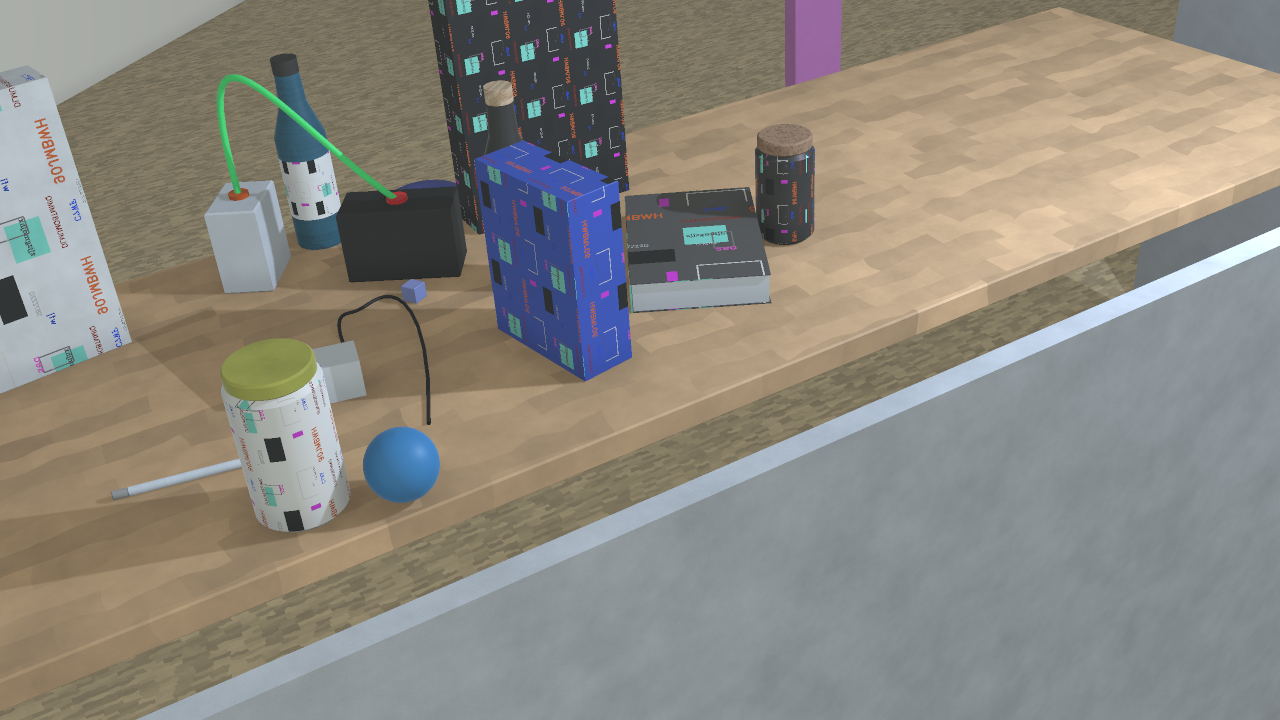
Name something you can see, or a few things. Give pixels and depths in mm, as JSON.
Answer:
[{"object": "block", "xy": [341, 371], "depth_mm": 1277}, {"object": "ball", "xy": [401, 464], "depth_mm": 1107}]

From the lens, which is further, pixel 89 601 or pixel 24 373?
pixel 24 373

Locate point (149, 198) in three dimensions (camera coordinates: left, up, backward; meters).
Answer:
(1.289, 0.425, -3.417)

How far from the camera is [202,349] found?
139.7cm

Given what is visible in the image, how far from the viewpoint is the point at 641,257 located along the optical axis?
1.434 metres

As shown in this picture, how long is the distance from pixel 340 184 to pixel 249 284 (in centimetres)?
198.8

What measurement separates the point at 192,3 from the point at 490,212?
3797 millimetres

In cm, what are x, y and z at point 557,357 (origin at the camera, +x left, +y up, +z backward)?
(8.4, 0.3, -131.8)

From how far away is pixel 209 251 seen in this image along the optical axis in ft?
10.265

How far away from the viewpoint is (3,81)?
1.256m

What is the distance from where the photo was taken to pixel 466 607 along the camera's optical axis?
0.735 meters

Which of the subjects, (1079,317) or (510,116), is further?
(510,116)

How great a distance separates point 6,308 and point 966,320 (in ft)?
6.098

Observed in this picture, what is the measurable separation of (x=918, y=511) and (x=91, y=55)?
3962mm

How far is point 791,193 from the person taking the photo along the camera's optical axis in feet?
4.829

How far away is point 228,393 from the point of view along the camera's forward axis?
1.057 m

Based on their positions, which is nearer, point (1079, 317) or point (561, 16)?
point (1079, 317)

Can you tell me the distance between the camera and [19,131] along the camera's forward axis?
49.61 inches
